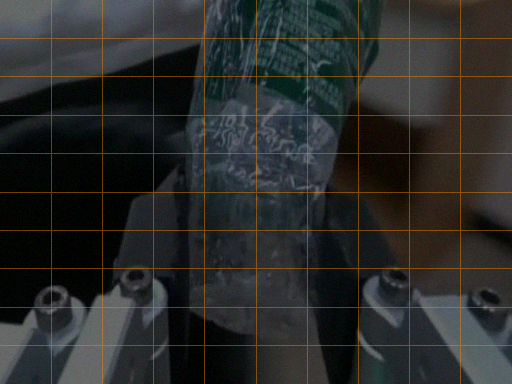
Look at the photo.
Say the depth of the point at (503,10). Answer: 0.830m
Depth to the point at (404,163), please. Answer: 1.159m
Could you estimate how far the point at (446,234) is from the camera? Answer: 1.015m
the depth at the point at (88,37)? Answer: 0.685m
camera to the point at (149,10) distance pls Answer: 0.746m
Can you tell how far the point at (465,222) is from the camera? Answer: 1.085m
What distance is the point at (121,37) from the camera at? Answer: 0.731m
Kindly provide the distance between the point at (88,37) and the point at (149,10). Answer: 0.121m
